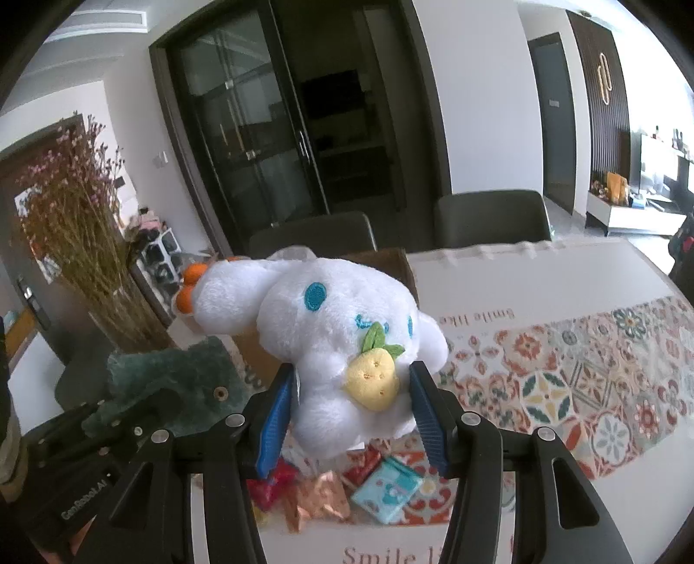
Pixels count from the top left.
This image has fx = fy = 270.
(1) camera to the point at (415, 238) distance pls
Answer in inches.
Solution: 68.8 inches
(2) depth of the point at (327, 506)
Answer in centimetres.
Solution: 22.8 centimetres
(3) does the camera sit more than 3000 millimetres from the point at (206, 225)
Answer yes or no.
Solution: no
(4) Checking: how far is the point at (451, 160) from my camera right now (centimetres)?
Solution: 118.8 centimetres
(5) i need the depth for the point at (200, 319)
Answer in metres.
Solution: 0.110 metres
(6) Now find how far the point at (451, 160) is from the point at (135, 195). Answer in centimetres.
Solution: 215.7 centimetres
